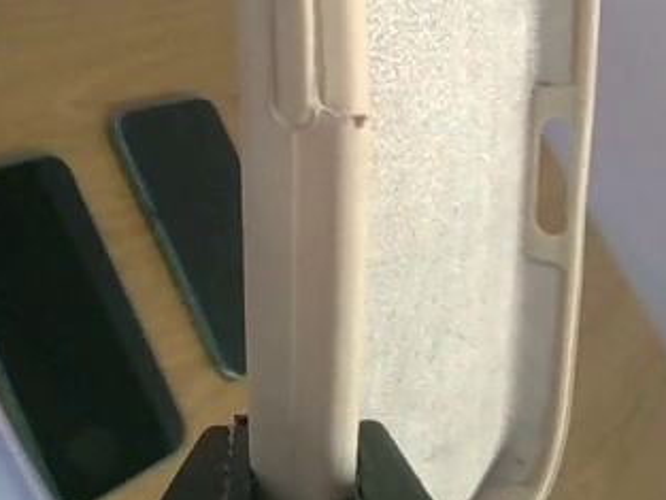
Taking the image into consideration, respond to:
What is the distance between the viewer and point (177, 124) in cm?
43.5

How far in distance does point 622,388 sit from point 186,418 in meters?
0.413

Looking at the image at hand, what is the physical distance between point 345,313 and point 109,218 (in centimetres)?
34.1

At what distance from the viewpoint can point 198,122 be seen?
44.7 cm

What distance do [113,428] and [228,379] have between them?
0.074 meters

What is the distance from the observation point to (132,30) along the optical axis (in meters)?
0.451

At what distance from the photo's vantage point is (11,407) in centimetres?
32.2

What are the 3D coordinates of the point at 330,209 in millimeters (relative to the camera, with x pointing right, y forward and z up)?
(0, 69, 3)

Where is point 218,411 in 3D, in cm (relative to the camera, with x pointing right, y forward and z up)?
(-5.4, 39.9, -7.5)

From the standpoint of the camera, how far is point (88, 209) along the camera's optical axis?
0.377m

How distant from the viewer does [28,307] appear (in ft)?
1.119

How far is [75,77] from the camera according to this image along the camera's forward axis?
41.2 cm

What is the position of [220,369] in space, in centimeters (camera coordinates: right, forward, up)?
(-5.4, 40.5, -5.7)

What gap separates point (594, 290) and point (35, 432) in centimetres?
50.5

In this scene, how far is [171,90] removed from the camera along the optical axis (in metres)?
0.453

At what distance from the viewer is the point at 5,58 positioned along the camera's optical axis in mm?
386
